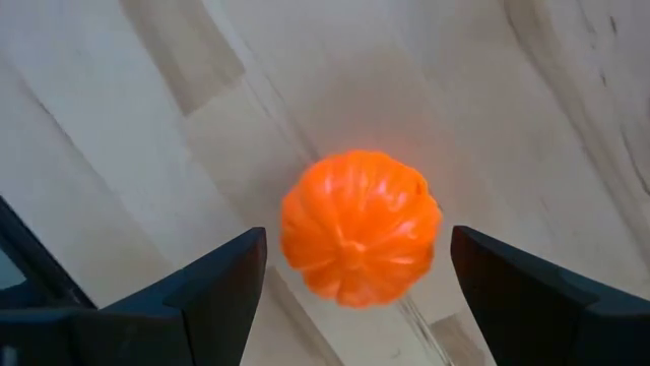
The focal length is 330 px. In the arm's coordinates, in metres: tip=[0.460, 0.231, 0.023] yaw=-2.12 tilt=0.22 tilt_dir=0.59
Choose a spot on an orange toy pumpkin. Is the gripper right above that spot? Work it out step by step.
Orange toy pumpkin: at (362, 229)
Where the gripper would land: (362, 240)
Error right in the image: about 0.001 m
Error up in the image: about 0.010 m
Image right, in the arm's axes = (cos(yaw), sin(yaw)) = (cos(-2.12), sin(-2.12)) = (-0.522, -0.853)
Image up, in the arm's axes = (-sin(yaw), cos(yaw)) = (0.853, -0.522)
Move = error right * image right + error up * image up = 0.001 * (-0.522, -0.853) + 0.010 * (0.853, -0.522) = (0.008, -0.006) m
Goal = tip + move = (0.460, 0.231) + (0.008, -0.006) = (0.468, 0.225) m
Length of the move = sqrt(0.008^2 + (-0.006)^2) = 0.010 m
Lined up (within 0.02 m)? 0.010 < 0.02, so yes
